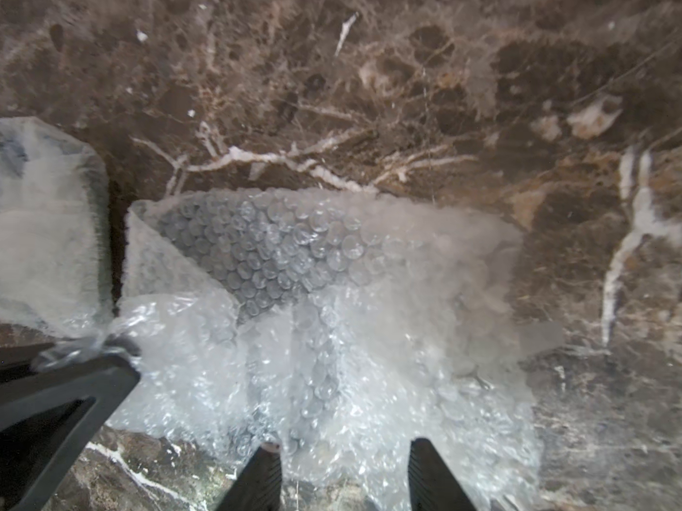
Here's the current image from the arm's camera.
How far should the end effector advance along its axis to be level with the bubble wrap at column 253, row 247, in millimeters? A rough figure will do. Digits only.
Answer:
91
pointing at the bubble wrap at column 253, row 247: required horizontal and vertical move
Use millimeters. A rough figure will do.
Answer:
left: 47, up: 24
